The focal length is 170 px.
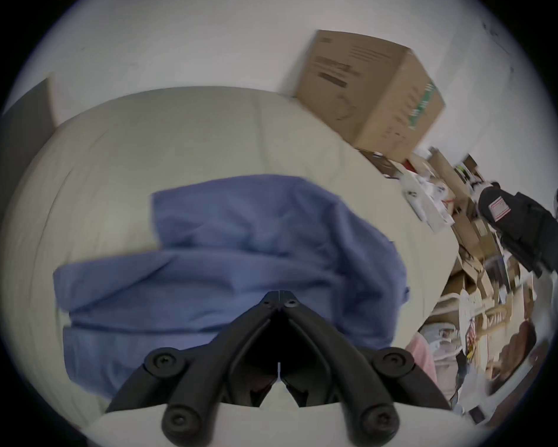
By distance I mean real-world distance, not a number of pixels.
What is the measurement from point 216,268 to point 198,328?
0.232ft

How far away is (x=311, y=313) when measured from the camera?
7.9cm

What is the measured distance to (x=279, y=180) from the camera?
0.290m

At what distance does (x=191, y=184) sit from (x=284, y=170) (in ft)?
0.575

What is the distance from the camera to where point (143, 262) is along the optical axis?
0.147 meters

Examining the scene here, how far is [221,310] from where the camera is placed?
0.521 ft

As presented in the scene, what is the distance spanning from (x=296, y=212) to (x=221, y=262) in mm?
143

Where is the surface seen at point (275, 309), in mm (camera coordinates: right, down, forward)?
(-2, 48, 86)

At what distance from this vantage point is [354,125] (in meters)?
0.579

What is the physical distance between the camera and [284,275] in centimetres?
20.0

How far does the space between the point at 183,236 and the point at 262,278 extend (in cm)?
11.3

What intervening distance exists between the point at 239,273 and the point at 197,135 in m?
0.328

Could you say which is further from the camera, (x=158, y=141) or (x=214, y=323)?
(x=158, y=141)

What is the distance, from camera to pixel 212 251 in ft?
0.611

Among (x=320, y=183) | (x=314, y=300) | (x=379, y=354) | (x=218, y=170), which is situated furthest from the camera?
(x=320, y=183)

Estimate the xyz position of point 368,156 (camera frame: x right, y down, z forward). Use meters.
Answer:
(0.340, -0.252, 0.545)

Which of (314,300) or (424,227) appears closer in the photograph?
(314,300)

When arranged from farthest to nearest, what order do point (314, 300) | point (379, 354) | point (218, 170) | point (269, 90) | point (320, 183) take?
point (269, 90) → point (320, 183) → point (218, 170) → point (314, 300) → point (379, 354)

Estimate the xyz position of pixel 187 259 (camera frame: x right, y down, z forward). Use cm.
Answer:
(-10.3, 4.0, 16.8)

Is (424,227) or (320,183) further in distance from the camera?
(424,227)

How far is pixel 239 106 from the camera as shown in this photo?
1.615ft

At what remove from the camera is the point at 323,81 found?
657 millimetres

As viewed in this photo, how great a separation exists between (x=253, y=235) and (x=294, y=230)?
6.3 cm
